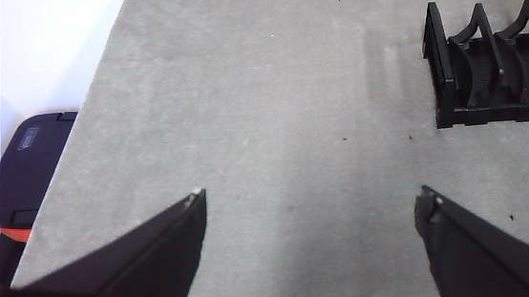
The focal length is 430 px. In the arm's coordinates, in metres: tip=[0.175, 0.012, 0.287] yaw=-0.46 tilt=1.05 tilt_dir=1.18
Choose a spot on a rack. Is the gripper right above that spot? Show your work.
Rack: pixel (497, 75)
Where the gripper would land: below the image
Gap right in the image ≈ 0.158 m
Gap up in the image ≈ 0.238 m
Image right, in the arm's axes = (cos(yaw), sin(yaw)) = (cos(-0.46), sin(-0.46)) = (0.896, -0.444)
Image up, in the arm's axes = (-sin(yaw), cos(yaw)) = (0.444, 0.896)
Move = gap right × image right + gap up × image up = 0.158 × (0.896, -0.444) + 0.238 × (0.444, 0.896) = (0.247, 0.143) m
Target = tip + move = (0.175, 0.012) + (0.247, 0.143) = (0.422, 0.155) m
Length of the move = √(0.247² + 0.143²) = 0.285 m
Lined up (within 0.02 m)? 0.285 ≥ 0.02, so no
